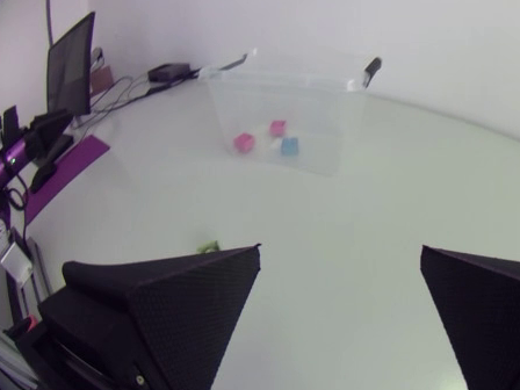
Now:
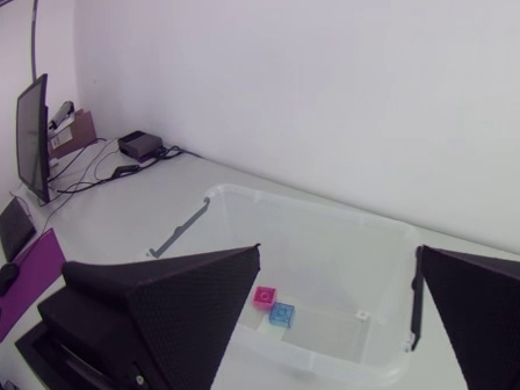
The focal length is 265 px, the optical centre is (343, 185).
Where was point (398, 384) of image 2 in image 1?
[374, 173]
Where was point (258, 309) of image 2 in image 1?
[272, 135]
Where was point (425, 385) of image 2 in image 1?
[396, 177]
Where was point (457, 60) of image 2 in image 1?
out of view
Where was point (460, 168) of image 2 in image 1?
[424, 52]
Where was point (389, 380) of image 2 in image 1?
[350, 87]
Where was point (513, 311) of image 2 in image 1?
on the gripper
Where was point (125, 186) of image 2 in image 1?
[160, 95]
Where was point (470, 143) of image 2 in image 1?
[430, 32]
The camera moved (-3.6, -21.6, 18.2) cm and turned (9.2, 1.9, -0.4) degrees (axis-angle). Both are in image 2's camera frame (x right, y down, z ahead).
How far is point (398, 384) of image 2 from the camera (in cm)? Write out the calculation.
Same point in image 1: (374, 173)
Lens distortion: too large to triangulate
Depth ~ 27.6 cm
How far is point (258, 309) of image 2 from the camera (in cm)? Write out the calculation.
Same point in image 1: (272, 135)
Lens distortion: too large to triangulate
Depth ~ 36.9 cm
